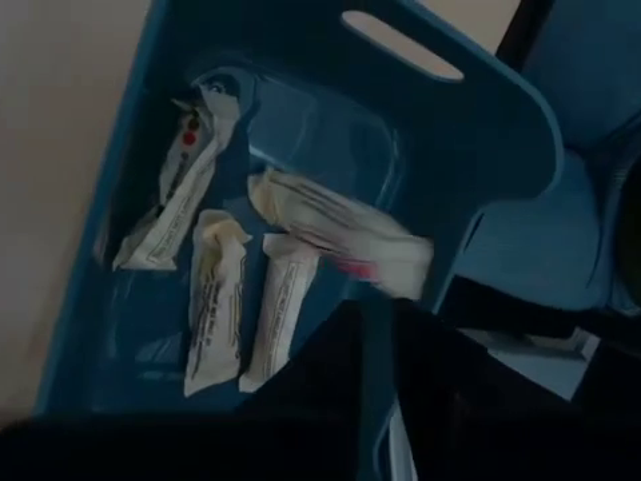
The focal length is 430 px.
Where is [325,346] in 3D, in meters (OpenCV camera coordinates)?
(0.001, 0.019, 0.077)

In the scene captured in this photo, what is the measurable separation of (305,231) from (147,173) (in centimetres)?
6.6

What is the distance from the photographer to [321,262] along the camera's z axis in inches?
8.30

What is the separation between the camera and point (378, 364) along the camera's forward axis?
20.7 cm

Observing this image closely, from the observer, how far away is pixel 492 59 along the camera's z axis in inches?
4.97

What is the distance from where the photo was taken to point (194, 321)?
0.619 feet

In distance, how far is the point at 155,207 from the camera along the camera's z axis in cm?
16.5

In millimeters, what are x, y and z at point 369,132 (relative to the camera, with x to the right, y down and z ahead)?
(23, -50, 203)

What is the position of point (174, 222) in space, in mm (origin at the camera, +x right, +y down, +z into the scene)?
(-55, -7, 163)

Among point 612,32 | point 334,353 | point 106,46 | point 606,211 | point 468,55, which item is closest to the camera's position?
point 334,353

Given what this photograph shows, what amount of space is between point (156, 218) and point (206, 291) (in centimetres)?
3.8

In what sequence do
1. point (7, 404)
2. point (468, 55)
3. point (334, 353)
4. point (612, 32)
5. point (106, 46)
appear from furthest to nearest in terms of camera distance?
point (612, 32) > point (7, 404) > point (106, 46) > point (468, 55) > point (334, 353)

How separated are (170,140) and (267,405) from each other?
0.428ft

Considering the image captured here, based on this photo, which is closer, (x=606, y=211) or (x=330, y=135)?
(x=330, y=135)

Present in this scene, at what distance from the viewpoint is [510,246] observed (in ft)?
1.846

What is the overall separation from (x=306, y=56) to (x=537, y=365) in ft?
2.200

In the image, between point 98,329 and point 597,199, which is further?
point 597,199

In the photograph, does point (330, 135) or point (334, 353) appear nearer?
point (334, 353)

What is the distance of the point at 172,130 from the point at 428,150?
0.110 meters

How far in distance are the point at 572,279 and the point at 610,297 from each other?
0.281 ft

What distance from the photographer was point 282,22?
13.8 cm

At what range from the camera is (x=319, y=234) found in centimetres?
18.3

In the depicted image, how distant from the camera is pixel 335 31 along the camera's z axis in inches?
5.34
